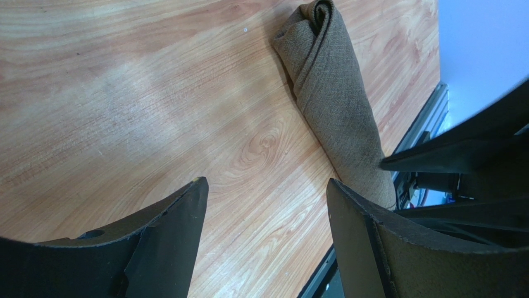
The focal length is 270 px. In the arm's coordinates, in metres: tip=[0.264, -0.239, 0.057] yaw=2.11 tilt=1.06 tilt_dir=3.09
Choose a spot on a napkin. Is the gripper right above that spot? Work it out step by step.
Napkin: at (335, 105)
Where the gripper would land: (214, 174)
Offset right in the picture ≈ 0.111 m
Offset up in the picture ≈ 0.056 m
Picture right, in the arm's axes = (cos(yaw), sin(yaw)) = (cos(2.11), sin(2.11)) = (-0.513, 0.858)
Picture up, in the arm's axes = (-sin(yaw), cos(yaw)) = (-0.858, -0.513)
Move = offset right × picture right + offset up × picture up = 0.111 × (-0.513, 0.858) + 0.056 × (-0.858, -0.513) = (-0.105, 0.067) m
Target = tip + move = (0.264, -0.239) + (-0.105, 0.067) = (0.159, -0.172) m
Length of the move = √((-0.105)² + 0.067²) = 0.125 m
Lined up (within 0.02 m)? 0.125 ≥ 0.02, so no
